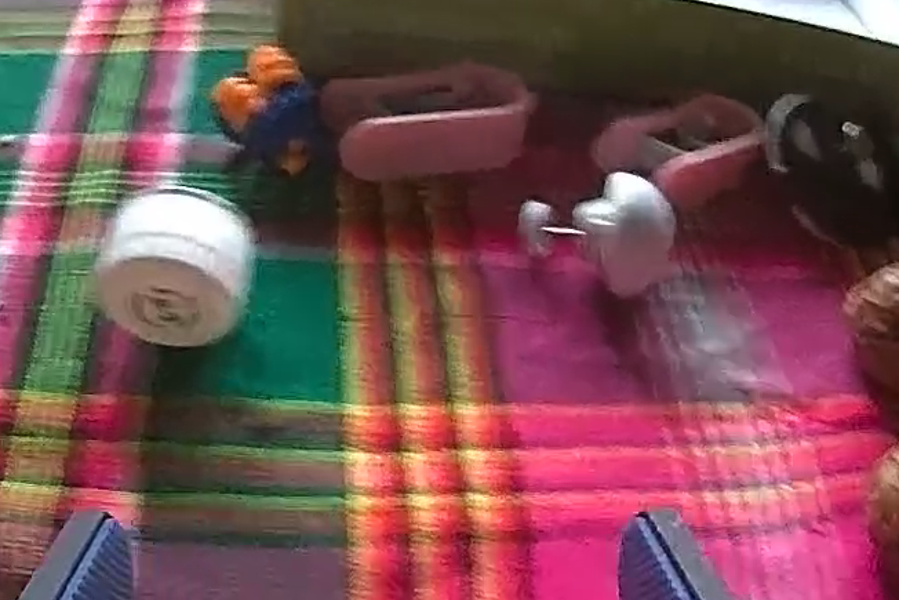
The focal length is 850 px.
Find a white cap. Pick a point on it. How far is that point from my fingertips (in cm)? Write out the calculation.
Where the fingertips would meet: at (372, 523), depth ≈ 13.1 cm
White cap: at (170, 276), depth ≈ 14.6 cm
Ahead = object depth - fingertip depth = 14.6 - 13.1 = 1.5 cm
Right of the fingertips ≈ -3.5 cm
Down from the fingertips ≈ -3.9 cm
Distance = √(ahead² + right² + down²) = √(1.5² + (-3.5)² + (-3.9)²) = 5.5 cm
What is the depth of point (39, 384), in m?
0.152
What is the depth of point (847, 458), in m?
0.160
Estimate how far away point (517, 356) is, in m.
0.169
